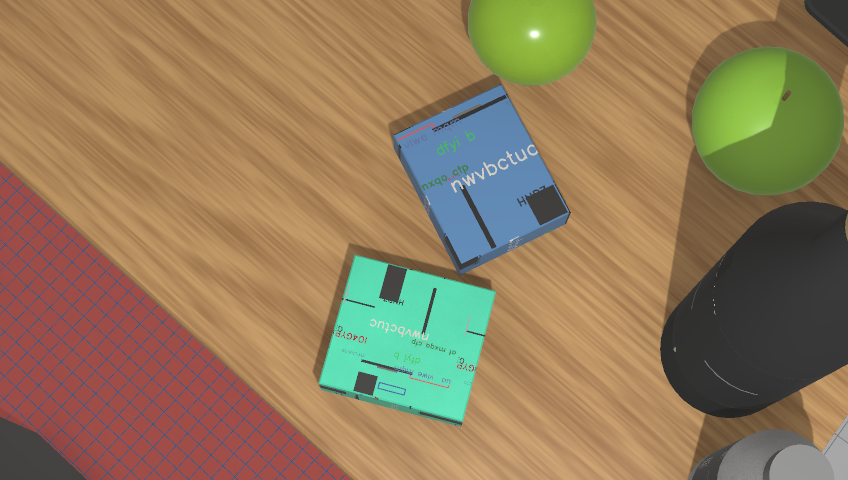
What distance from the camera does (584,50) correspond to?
82.7cm

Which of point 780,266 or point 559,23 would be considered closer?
point 780,266

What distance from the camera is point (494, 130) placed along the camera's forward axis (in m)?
0.83

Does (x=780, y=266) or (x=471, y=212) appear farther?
(x=471, y=212)

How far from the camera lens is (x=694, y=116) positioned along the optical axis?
82.1 cm

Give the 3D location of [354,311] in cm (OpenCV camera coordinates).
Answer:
(-3.9, 4.0, 80.5)

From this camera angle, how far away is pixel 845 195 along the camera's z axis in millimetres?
853

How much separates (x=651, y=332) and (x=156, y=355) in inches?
39.85

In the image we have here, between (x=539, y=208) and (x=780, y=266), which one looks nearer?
(x=780, y=266)

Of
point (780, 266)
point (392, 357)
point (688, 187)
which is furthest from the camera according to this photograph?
point (688, 187)

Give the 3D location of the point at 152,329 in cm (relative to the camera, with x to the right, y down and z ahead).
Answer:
(-32.6, 10.7, 174.3)

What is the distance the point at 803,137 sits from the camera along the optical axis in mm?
786

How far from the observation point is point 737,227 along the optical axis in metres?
0.85

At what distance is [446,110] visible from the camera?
0.83 meters

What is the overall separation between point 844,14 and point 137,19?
1.394 ft

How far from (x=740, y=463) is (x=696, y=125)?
0.20 metres

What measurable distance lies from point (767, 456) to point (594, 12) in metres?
0.28

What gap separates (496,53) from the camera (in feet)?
2.69

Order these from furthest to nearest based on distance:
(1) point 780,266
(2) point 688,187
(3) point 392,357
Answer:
1. (2) point 688,187
2. (3) point 392,357
3. (1) point 780,266

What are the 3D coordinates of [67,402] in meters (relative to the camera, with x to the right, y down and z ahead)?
(-0.422, 0.192, 1.721)

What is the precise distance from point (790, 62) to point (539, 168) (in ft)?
0.49

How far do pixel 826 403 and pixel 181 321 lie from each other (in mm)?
370

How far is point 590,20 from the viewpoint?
0.82 m
